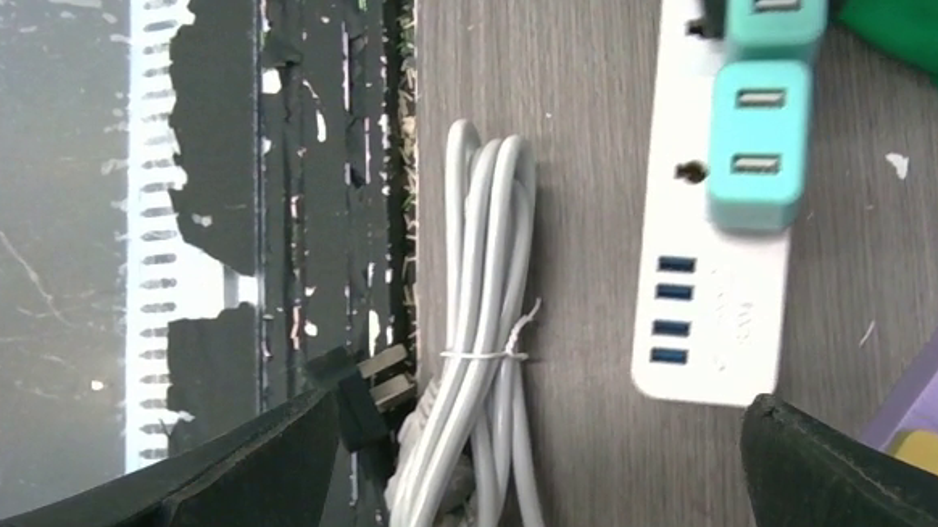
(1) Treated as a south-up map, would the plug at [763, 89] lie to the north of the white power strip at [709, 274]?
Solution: no
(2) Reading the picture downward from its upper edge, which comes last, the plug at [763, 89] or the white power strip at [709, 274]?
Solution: the white power strip
